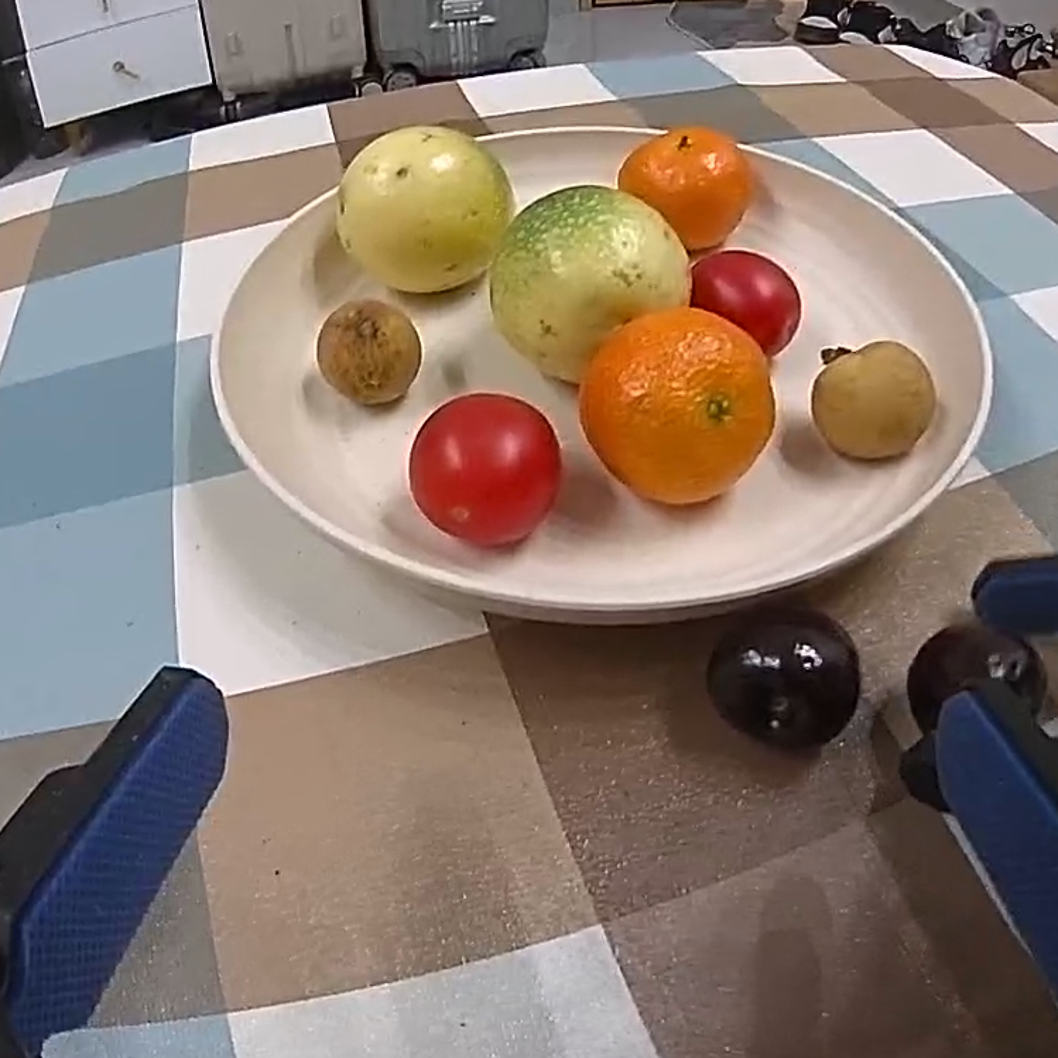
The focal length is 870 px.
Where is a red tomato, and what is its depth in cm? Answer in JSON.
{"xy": [488, 456], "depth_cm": 17.3}
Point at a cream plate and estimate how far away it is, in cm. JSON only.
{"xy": [620, 558], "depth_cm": 18.8}
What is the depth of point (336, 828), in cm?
14.2
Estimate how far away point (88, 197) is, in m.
0.327
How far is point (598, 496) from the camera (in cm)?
20.2
